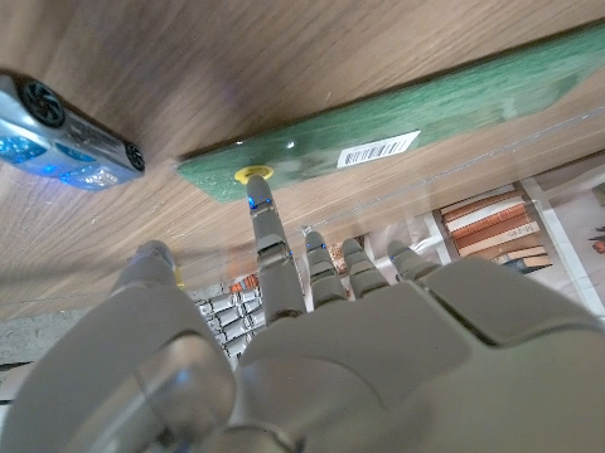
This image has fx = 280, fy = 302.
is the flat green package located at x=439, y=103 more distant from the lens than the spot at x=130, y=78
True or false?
True.
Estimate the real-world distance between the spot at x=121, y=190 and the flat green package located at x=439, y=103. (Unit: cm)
21.7 centimeters.
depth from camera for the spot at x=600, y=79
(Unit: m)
0.220 meters.
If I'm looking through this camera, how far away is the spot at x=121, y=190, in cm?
19.2 centimeters.
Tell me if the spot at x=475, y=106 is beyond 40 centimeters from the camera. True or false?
False.
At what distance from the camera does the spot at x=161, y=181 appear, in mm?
195 millimeters.
